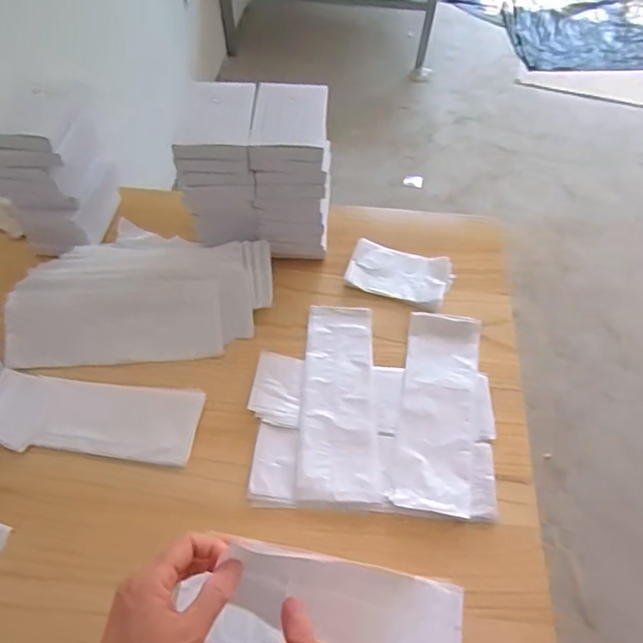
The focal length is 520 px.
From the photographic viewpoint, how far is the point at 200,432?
0.563 meters

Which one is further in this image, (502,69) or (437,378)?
(502,69)

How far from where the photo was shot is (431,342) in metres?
0.629

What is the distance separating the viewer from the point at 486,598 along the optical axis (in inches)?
18.64

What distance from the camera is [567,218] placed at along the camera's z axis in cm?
134.8

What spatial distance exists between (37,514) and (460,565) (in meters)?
0.411

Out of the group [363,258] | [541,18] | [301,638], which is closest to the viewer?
[301,638]

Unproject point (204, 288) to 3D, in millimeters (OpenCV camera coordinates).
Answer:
(-141, -40, 632)

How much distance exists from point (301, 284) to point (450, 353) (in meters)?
0.204

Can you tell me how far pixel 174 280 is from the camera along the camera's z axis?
0.637 meters

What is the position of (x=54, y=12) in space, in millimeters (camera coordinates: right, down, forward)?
(-517, -599, 1031)

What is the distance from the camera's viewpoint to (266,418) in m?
0.565

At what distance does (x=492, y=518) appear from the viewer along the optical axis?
0.510 meters

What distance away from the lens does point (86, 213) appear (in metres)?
0.670

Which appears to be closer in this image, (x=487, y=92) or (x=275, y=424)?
(x=275, y=424)

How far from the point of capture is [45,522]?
49.9 centimetres

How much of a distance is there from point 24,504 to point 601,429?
1.060 meters

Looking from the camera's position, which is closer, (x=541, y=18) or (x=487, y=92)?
(x=487, y=92)

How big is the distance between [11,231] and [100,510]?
0.410 metres

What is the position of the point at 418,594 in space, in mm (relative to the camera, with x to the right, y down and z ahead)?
(88, 247, 466)

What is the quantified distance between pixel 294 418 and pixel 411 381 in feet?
0.462

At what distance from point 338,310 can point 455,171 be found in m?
0.984

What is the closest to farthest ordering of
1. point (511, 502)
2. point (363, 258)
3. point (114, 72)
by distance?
point (511, 502)
point (363, 258)
point (114, 72)
